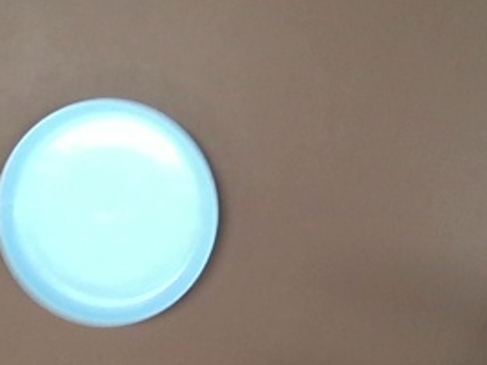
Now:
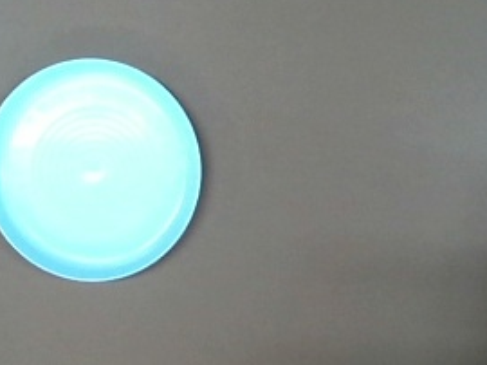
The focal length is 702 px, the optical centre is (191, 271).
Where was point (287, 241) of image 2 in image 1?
[289, 319]
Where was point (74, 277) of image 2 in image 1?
[71, 313]
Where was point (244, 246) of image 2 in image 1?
[244, 316]
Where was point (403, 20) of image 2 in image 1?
[448, 122]
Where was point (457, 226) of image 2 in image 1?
[463, 339]
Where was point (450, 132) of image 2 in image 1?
[474, 244]
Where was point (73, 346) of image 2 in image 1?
out of view
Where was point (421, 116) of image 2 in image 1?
[448, 222]
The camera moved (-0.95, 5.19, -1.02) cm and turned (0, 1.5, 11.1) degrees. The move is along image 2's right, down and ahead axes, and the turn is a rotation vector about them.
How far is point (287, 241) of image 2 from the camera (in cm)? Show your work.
Same point in image 1: (289, 319)
Lens distortion: small
Without the rotation = (289, 319) rotated by (0, -1.5, -11.1) degrees = (278, 301)
Parallax in y = 301 - 241 = 60 px
Pixels from centre = 301 - 271 = 30 px
Depth = (focal length * move down - pixels from centre * move ahead) / parallax = (702 * 5.19 - 30 * (-1.02)) / 60 = (3643.38 - (-30.6)) / 60 = 3673.98 / 60 = 61.2 cm
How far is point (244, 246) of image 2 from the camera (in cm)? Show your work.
Same point in image 1: (244, 316)
Lens distortion: small
Without the rotation = (244, 316) rotated by (0, -1.5, -11.1) degrees = (233, 307)
Parallax in y = 307 - 246 = 61 px
Pixels from centre = 307 - 271 = 36 px
Depth = (focal length * move down - pixels from centre * move ahead) / parallax = (702 * 5.19 - 36 * (-1.02)) / 61 = (3643.38 - (-36.72)) / 61 = 3680.1 / 61 = 60.3 cm
